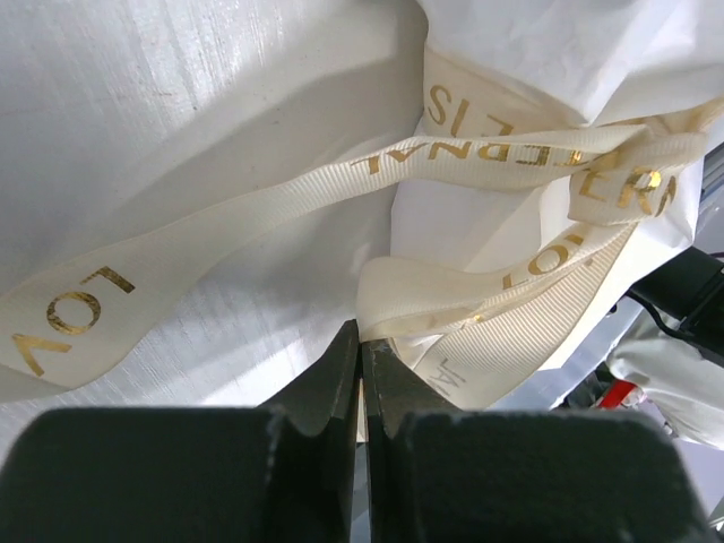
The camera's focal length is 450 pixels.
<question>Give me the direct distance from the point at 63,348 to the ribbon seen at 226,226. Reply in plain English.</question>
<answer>The distance from the point at 63,348 to the ribbon seen at 226,226 is 43mm.</answer>
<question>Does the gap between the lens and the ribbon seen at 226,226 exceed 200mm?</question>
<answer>no</answer>
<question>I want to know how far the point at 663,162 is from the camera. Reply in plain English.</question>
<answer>The depth at the point at 663,162 is 98mm.</answer>
